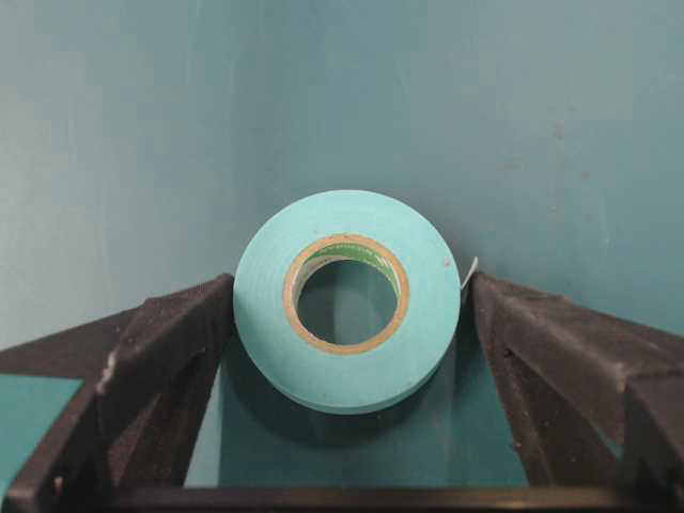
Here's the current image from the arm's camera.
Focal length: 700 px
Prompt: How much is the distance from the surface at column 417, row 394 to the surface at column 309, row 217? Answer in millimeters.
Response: 50

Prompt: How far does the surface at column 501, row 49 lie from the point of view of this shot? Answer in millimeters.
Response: 198

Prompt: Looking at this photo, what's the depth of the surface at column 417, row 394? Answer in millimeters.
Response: 165

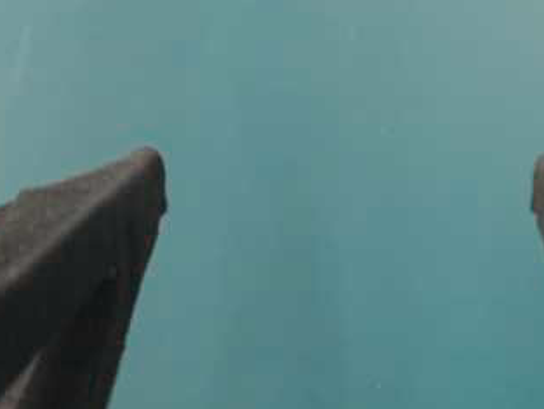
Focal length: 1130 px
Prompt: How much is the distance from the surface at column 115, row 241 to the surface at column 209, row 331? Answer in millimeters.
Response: 152

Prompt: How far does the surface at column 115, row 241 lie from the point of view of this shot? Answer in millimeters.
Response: 133

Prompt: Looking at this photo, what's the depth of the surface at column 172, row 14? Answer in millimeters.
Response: 340

